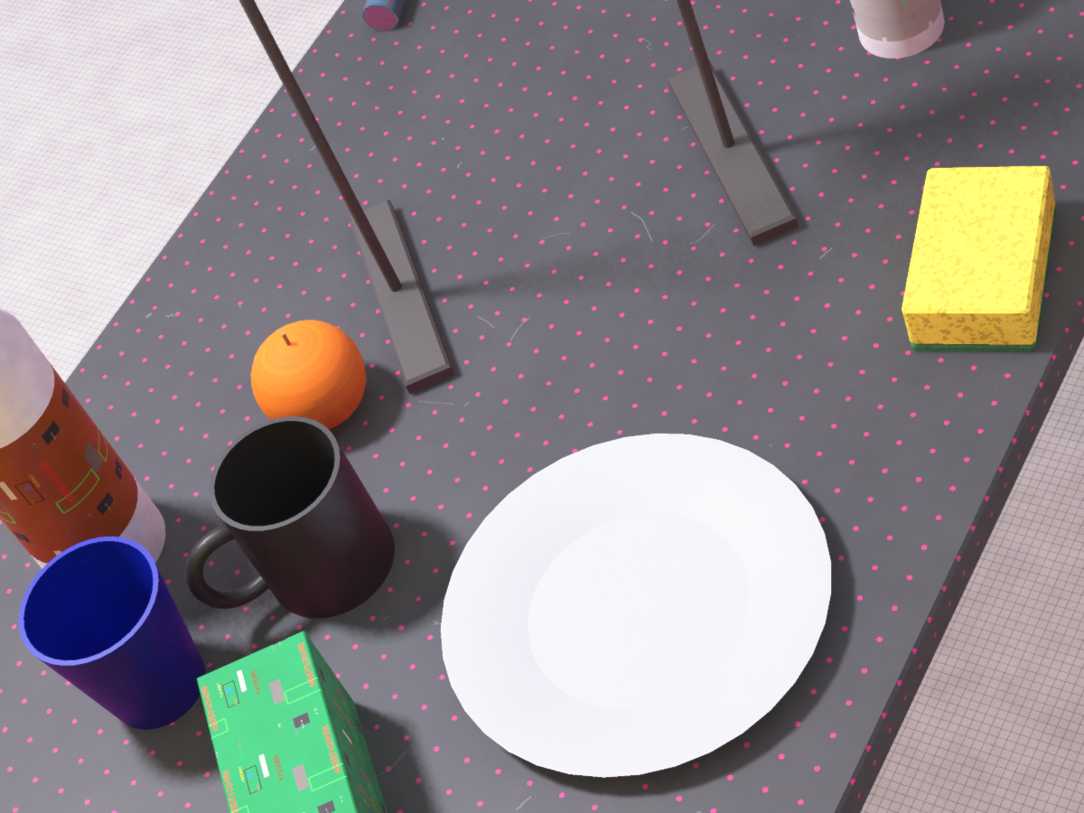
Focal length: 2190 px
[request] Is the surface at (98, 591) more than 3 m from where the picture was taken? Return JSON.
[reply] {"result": false}
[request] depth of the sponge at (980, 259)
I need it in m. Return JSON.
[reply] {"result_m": 1.23}
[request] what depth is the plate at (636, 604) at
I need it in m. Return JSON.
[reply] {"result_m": 1.19}
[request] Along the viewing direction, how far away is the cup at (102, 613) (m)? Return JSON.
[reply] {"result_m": 1.25}
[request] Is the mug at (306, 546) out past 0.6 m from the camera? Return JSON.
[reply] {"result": true}
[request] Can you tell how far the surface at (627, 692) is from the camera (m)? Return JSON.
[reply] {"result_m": 1.16}
